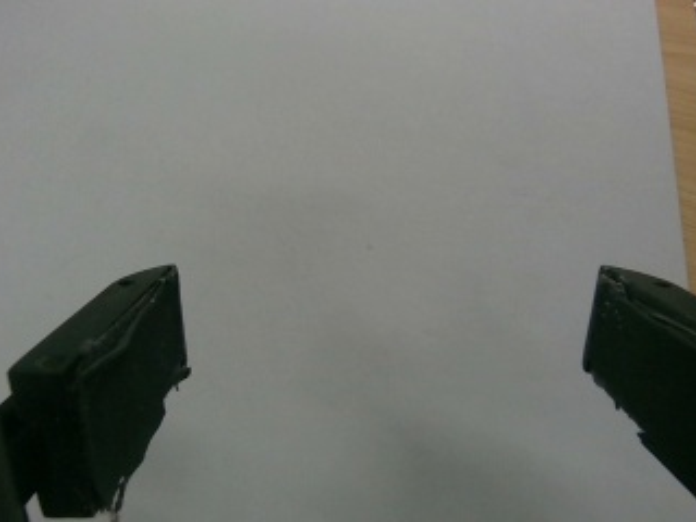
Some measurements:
For this image, determine the depth of point (305, 151). In mm, please. Roughly is fine. -> 197 millimetres
please estimate depth for point (375, 425)
In mm, please. Roughly is fine. -> 137 millimetres
Let me know how far beyond point (405, 216) point (129, 83) sits along the viewing direction. In mm, please. Roughly is fine. -> 28 millimetres
Point (555, 466) and point (690, 101): distance, in mm? Roughly is fine. -> 242 millimetres
